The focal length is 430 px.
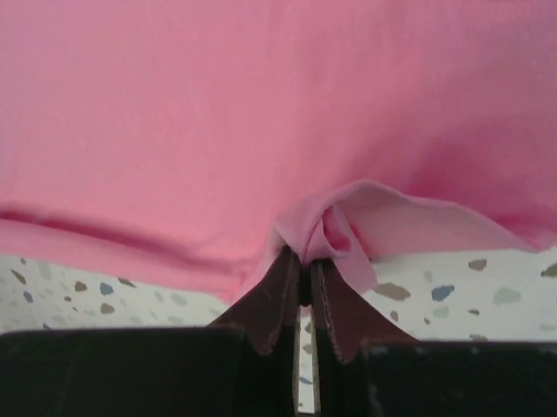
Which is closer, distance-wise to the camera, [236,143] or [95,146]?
[236,143]

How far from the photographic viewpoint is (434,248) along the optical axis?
0.22 metres

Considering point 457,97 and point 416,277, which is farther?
point 416,277

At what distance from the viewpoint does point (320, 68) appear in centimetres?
20.9

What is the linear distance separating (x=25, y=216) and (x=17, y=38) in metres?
0.14

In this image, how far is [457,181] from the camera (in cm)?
20.4

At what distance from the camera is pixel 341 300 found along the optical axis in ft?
0.31

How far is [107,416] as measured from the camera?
0.102 ft

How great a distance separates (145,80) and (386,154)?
0.15 m

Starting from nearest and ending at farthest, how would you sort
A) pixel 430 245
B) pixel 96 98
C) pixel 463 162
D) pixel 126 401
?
1. pixel 126 401
2. pixel 463 162
3. pixel 430 245
4. pixel 96 98

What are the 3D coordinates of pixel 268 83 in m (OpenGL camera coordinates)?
(-0.005, 0.065, -0.226)

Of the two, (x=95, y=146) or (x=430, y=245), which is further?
(x=95, y=146)

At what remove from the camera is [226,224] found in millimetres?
281

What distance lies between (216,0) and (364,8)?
0.08 meters

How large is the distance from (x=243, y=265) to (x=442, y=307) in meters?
0.13

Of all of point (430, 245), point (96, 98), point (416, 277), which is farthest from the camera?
point (96, 98)

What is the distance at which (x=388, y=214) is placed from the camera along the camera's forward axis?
207mm

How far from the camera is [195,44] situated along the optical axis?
0.23 meters

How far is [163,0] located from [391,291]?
208mm

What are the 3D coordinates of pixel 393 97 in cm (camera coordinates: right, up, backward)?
(5.4, 5.2, -19.9)

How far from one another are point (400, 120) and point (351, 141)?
28mm

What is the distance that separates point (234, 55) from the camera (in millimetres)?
227

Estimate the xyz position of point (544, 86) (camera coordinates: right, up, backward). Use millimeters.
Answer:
(111, 51, -171)
